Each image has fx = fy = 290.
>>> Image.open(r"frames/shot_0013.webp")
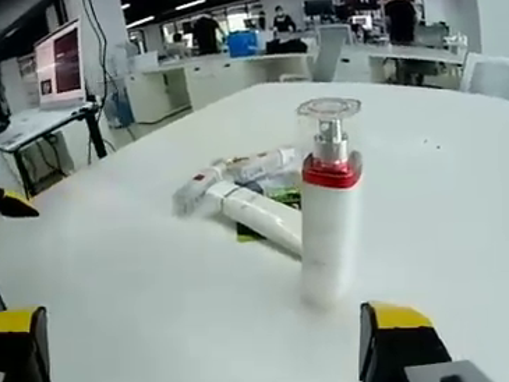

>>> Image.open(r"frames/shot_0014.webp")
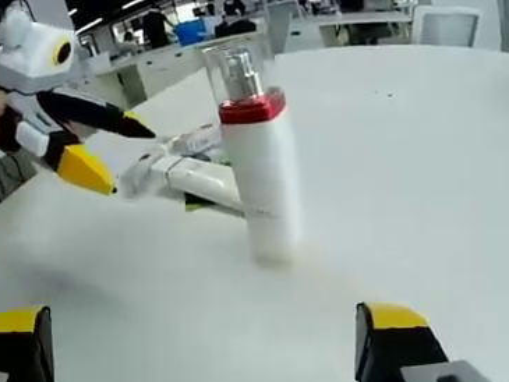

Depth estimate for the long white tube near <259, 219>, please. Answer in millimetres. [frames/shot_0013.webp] 333mm
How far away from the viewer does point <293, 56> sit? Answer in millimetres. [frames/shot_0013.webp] 2493mm
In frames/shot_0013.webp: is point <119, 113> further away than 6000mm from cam no
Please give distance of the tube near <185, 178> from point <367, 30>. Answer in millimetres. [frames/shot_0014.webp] 3282mm
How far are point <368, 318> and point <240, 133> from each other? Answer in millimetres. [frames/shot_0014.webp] 127mm
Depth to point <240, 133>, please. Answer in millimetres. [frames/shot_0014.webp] 178mm
